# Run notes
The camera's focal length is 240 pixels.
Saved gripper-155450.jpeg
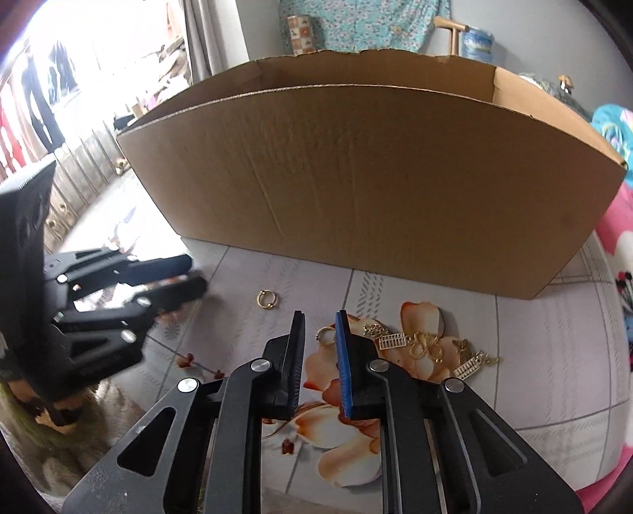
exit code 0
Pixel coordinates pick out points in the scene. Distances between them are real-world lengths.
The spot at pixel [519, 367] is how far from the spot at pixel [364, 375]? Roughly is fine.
I'd say 13 cm.
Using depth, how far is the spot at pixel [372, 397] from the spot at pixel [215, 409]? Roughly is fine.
Around 5 cm, point to point.
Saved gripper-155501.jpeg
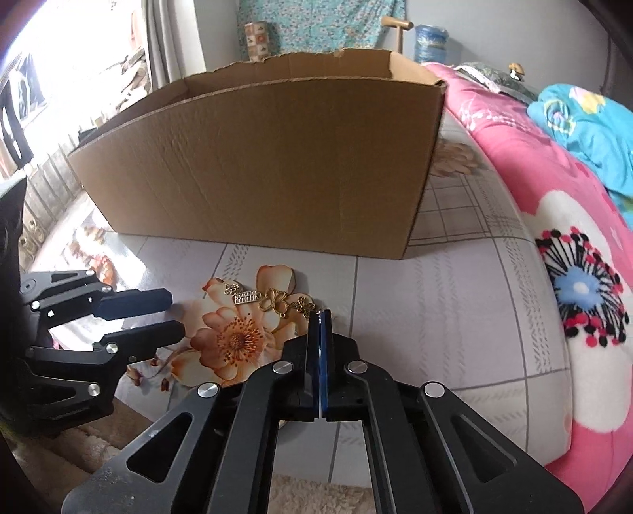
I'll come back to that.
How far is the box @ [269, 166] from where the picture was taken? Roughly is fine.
Somewhere near 10 cm.
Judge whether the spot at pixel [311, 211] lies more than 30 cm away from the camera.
Nope
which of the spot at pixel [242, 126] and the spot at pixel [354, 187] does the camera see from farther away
I think the spot at pixel [354, 187].
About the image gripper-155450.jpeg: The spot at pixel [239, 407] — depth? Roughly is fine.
6 cm or so.
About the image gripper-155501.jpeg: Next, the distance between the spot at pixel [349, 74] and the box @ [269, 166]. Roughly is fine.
Just about 20 cm.
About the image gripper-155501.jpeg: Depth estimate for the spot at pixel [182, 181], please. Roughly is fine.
Somewhere near 12 cm.
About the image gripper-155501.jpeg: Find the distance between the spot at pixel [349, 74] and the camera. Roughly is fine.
I'd estimate 21 cm.
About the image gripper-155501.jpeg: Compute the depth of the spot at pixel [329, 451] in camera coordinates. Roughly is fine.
It's about 9 cm away.
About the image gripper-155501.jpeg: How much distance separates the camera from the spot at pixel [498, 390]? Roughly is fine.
The depth is 8 cm.
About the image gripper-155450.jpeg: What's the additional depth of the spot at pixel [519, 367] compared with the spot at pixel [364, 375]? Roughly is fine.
Looks like 3 cm.
